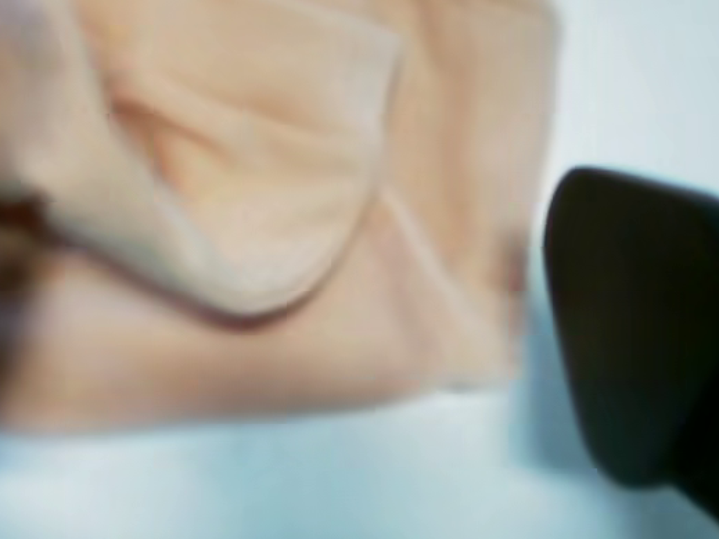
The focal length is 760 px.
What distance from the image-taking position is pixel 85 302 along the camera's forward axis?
115 millimetres

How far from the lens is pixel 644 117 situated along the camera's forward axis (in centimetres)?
16.5

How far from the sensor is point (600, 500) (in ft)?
0.495

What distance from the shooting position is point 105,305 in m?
0.115
